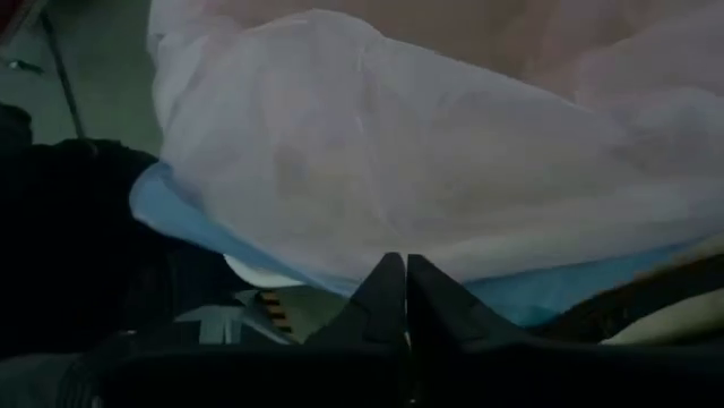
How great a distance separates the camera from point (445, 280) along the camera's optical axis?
8.3cm

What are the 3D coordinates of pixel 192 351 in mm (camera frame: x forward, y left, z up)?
(34, 17, -14)

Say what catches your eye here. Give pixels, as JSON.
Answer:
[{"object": "pink bag", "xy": [430, 170]}]

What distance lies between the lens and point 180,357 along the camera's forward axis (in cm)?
3.5

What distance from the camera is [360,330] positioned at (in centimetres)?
6.2

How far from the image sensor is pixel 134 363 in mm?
35

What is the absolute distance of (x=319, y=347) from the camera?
1.41 inches

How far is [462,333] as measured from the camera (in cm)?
6.0

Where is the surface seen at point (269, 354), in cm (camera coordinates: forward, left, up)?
(3.5, 0.9, -1.4)

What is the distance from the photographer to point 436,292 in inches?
2.99

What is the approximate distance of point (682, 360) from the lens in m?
0.034
